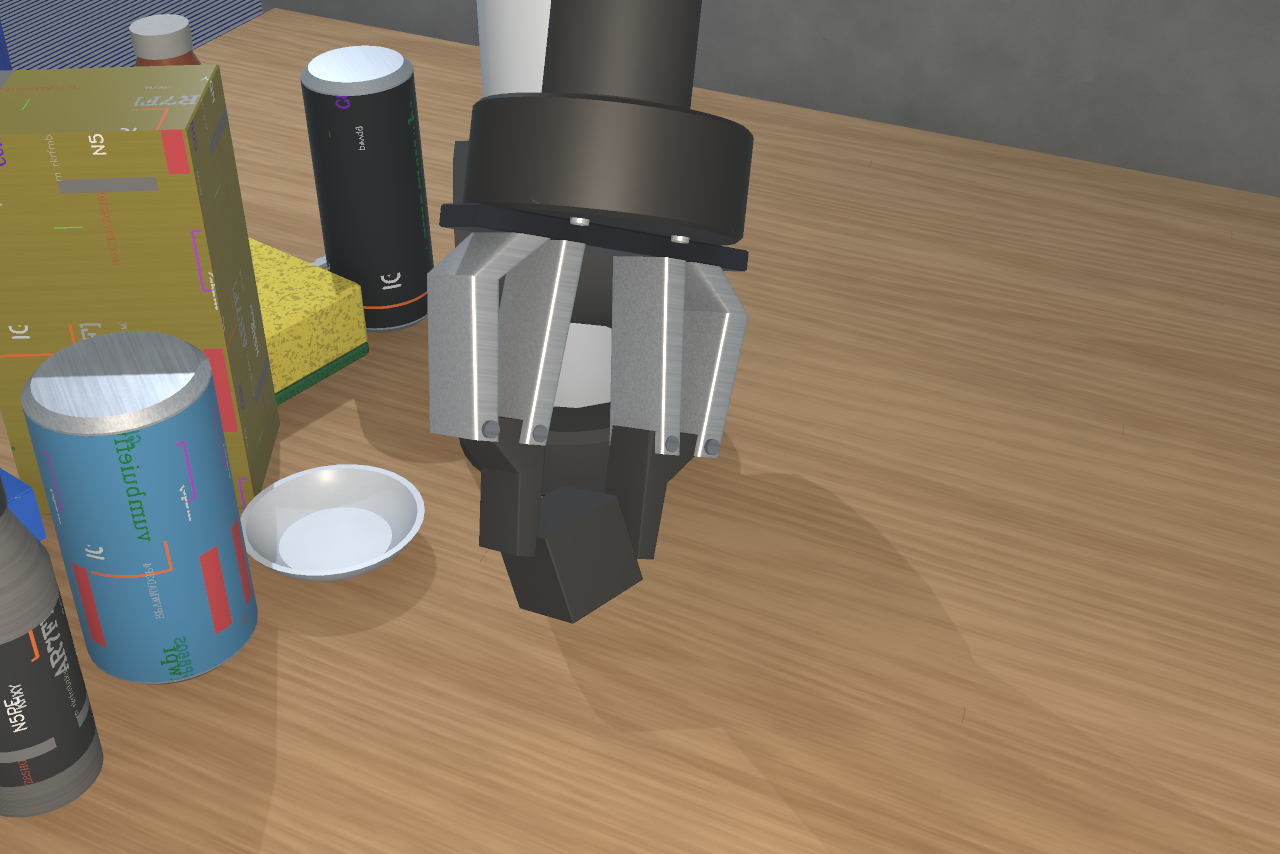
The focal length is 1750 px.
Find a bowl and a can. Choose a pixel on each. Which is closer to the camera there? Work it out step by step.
Bowl: pixel (332, 522), depth ≈ 74.0 cm
Can: pixel (143, 504), depth ≈ 61.4 cm
Depths: 61.4 < 74.0
Answer: can
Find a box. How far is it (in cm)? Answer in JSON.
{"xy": [129, 239], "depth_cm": 68.3}
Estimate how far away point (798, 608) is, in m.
0.69
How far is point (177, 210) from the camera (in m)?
0.68
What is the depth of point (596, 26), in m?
0.45
